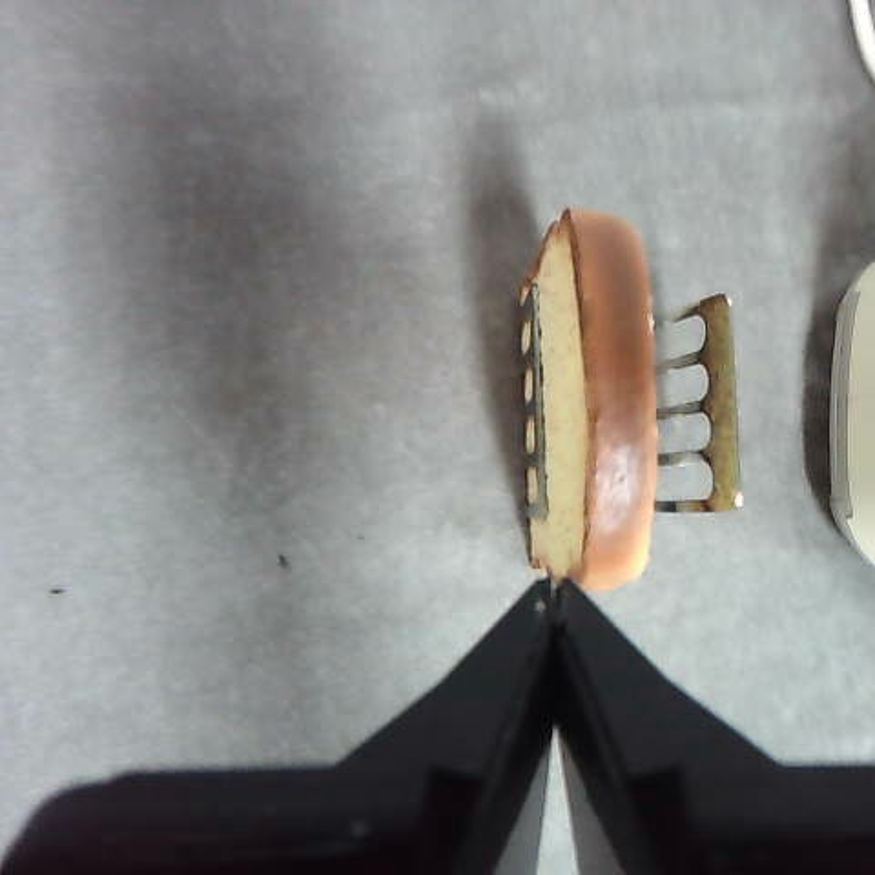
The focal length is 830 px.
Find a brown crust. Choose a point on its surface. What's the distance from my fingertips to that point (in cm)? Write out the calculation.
Where the fingertips would meet: at (559, 637), depth ~ 12.3 cm
Brown crust: at (615, 292), depth ~ 20.1 cm
Ahead = object depth - fingertip depth = 20.1 - 12.3 = 7.8 cm
Right of the fingertips ~ 1.4 cm
Down from the fingertips ~ -6.5 cm
Total distance = sqrt(ahead**2 + right**2 + down**2) = sqrt(7.8**2 + 1.4**2 + (-6.5)**2) = 10.2 cm
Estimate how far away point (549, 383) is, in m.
0.255
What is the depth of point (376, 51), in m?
0.333
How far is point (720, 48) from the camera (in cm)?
38.3
